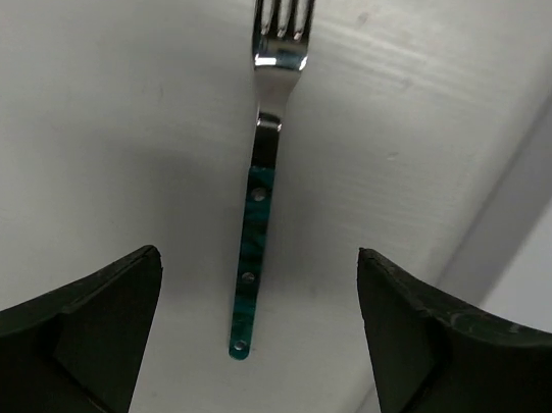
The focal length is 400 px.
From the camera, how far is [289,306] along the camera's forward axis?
219 millimetres

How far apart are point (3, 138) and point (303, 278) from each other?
0.537ft

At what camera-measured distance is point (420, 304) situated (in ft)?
0.30

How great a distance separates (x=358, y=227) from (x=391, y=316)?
99mm

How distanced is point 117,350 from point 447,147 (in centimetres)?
15.8

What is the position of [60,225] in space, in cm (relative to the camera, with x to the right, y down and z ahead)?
(-11.2, 1.0, 20.6)

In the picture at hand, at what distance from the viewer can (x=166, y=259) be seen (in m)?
0.21

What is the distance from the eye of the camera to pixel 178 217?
0.662 feet

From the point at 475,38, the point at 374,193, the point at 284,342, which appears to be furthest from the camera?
the point at 284,342

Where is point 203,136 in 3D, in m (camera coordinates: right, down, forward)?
(-0.034, -0.033, 0.185)

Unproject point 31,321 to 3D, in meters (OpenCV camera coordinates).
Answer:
(-0.048, 0.023, 0.078)

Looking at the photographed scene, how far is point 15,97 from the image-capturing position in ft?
0.60

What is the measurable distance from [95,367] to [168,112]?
12.0cm

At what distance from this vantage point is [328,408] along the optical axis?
247mm

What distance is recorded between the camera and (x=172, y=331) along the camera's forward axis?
22.9 centimetres

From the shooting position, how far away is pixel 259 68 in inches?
6.69

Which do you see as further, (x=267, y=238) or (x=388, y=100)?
(x=267, y=238)

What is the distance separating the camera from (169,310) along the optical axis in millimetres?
224

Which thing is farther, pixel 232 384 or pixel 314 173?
pixel 232 384

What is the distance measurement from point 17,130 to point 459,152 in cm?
20.8

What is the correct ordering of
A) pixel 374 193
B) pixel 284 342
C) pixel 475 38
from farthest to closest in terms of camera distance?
pixel 284 342 → pixel 374 193 → pixel 475 38

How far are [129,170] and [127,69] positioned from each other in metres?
0.05

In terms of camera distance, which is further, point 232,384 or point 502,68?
point 232,384
